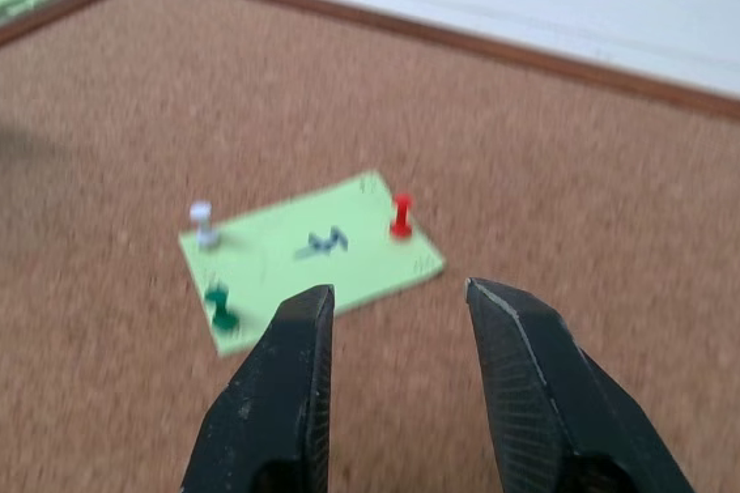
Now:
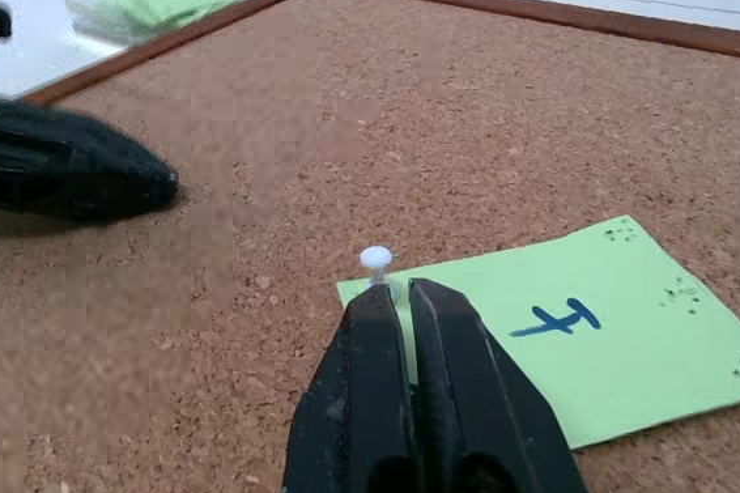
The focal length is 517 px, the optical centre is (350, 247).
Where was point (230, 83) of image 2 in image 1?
[76, 76]
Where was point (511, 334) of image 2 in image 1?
[296, 256]
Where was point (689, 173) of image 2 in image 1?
[420, 139]
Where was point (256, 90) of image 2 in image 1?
[101, 83]
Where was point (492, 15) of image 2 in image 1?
[299, 12]
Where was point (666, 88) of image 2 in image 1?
[417, 77]
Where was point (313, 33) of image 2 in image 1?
[147, 27]
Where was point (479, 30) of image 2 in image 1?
[288, 27]
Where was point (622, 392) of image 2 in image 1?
[358, 280]
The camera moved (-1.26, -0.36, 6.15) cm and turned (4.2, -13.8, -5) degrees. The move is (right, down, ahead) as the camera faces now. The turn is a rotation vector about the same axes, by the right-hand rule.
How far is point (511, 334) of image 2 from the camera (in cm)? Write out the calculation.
Same point in image 1: (296, 256)
Lens distortion: small
Without the rotation = (296, 256) rotated by (-4.2, 13.8, 5) degrees = (419, 295)
Shift in x = 419 − 511 = -92 px
Pixels from centre = 419 − 350 = 69 px
Depth = (focal length × move right − pixels from centre × move ahead) ÷ shift = (517 × (-1.26) − 69 × 6.15) ÷ (-92) = (-651.42 − 424.35) ÷ (-92) = -1075.77 ÷ (-92) = 11.7 cm
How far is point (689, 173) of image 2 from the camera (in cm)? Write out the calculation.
Same point in image 1: (420, 139)
Lens distortion: small
Without the rotation = (420, 139) rotated by (-4.2, 13.8, 5) degrees = (560, 185)
Shift in x = 560 − 689 = -129 px
Pixels from centre = 560 − 350 = 210 px
Depth = (focal length × move right − pixels from centre × move ahead) ÷ shift = (517 × (-1.26) − 210 × 6.15) ÷ (-129) = (-651.42 − 1291.5) ÷ (-129) = -1942.92 ÷ (-129) = 15.1 cm
